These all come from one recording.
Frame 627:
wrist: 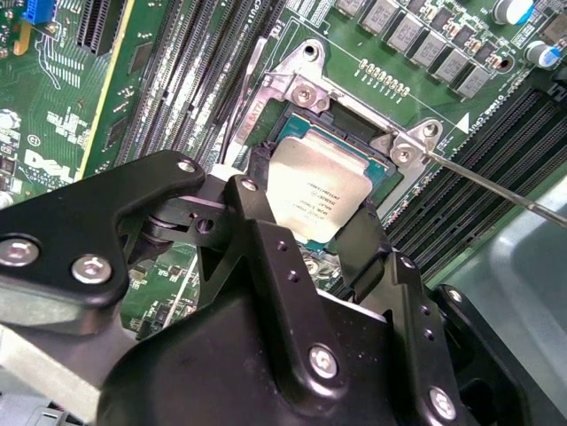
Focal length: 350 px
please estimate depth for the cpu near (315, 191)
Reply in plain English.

Roughly 146 millimeters.

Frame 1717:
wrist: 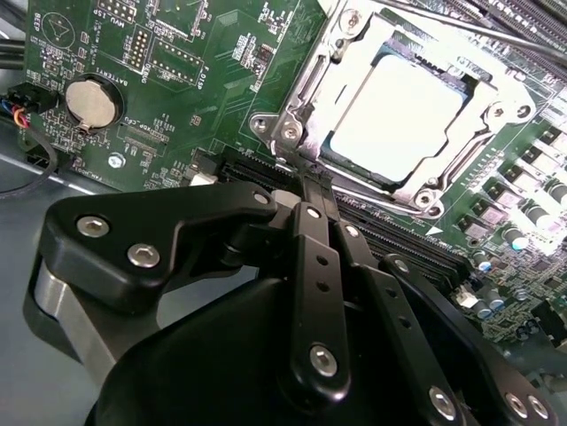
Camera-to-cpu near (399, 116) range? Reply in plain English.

Close to 139 millimeters.

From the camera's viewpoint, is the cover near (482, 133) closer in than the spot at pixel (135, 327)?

nope

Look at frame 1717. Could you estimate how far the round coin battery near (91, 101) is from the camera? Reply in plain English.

Somewhere near 142 millimeters.

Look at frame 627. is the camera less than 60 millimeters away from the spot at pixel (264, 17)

nope

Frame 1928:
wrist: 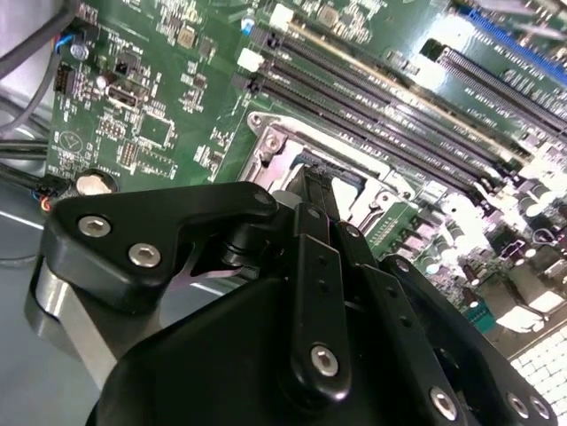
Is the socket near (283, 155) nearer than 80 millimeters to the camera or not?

nope

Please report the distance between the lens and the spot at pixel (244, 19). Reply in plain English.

About 152 millimeters.

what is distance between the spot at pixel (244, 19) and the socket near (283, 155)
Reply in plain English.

About 65 millimeters, straight-line.

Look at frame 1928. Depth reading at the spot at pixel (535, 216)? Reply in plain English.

Somewhere near 205 millimeters.

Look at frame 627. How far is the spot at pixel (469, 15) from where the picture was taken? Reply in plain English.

Depth: 115 millimeters.

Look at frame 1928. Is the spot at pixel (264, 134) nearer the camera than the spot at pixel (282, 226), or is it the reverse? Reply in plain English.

The spot at pixel (282, 226).

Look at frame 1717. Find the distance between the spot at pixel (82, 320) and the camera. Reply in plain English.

It's 66 millimeters away.

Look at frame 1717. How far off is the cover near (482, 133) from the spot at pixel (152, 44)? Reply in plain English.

Estimated: 138 millimeters.

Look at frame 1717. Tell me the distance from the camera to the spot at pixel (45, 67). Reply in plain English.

That's 141 millimeters.

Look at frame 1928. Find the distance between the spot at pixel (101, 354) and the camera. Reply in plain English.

Approximately 65 millimeters.

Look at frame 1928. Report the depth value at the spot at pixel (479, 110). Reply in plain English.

Roughly 172 millimeters.

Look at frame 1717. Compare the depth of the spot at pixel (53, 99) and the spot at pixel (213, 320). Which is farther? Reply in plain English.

the spot at pixel (53, 99)

